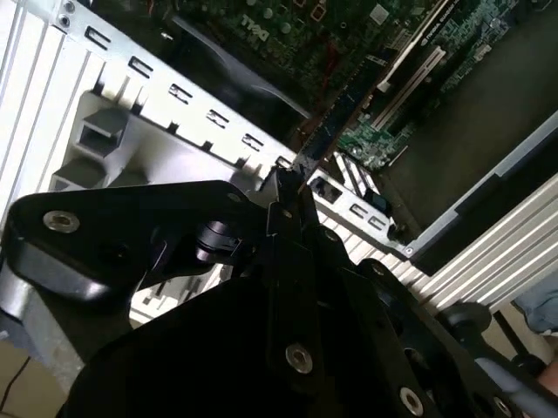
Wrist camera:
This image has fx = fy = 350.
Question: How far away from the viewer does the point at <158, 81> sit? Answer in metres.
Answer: 0.172

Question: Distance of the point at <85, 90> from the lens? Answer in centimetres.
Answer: 33.8

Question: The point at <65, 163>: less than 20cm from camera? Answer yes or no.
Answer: no

